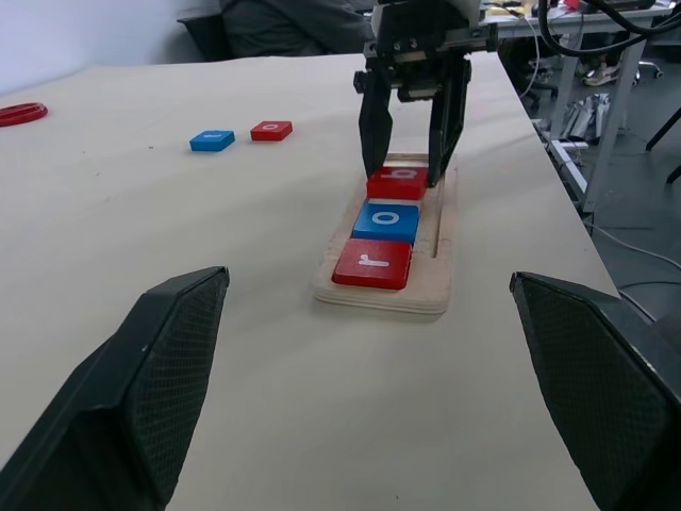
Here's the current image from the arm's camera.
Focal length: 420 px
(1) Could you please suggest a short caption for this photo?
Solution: A robot gripper handles lettered tiles on a small board.
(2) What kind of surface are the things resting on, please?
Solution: They are resting on a plain, pale tabletop.
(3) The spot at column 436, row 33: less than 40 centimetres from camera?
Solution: yes
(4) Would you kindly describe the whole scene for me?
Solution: A black gripper reaches down to a red tile at the far end of a small wooden board, which also holds a blue tile and another red tile. Two more tiles, one blue and one red, lie loose nearby, and a red ring-like object sits off to the left. Dark gripper fingers frame the view from both sides, and cables and furniture can be seen in the background.
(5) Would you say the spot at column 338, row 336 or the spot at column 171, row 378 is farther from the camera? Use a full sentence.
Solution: Seen from the camera, of the spot at column 338, row 336 and the spot at column 171, row 378 the further one is the spot at column 338, row 336.
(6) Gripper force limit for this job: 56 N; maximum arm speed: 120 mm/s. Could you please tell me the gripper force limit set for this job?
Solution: The gripper force limit is 56 N.
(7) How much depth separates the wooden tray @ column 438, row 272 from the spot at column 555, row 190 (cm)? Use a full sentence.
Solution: The depth of the spot at column 555, row 190 exceeds that of the wooden tray @ column 438, row 272 by 6.4 centimetres.
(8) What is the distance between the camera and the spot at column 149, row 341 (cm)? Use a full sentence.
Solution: Along the camera's viewing axis, the spot at column 149, row 341 is 6.3 centimetres out.
